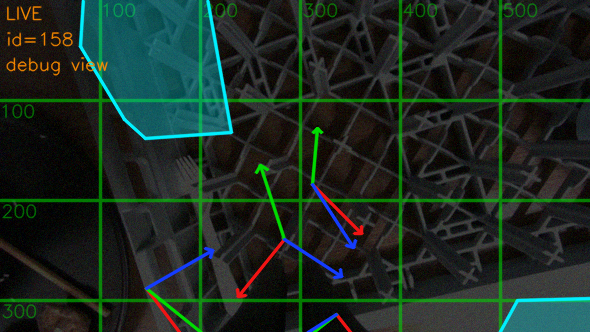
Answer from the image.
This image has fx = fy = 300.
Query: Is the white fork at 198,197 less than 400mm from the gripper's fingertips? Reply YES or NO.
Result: YES
